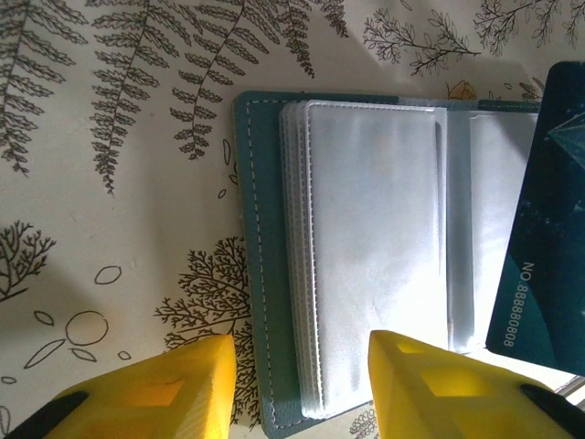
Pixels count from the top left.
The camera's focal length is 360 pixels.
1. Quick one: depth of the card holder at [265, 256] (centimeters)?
Looks like 10.2 cm.
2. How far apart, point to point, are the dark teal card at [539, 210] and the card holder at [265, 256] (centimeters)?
Looks like 7.9 cm.
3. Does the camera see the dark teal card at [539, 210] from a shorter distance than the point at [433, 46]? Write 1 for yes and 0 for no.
1
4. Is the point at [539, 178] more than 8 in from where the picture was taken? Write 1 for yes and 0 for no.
0
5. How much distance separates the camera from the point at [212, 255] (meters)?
About 0.100 m.
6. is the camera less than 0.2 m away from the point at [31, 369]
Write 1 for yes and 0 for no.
1
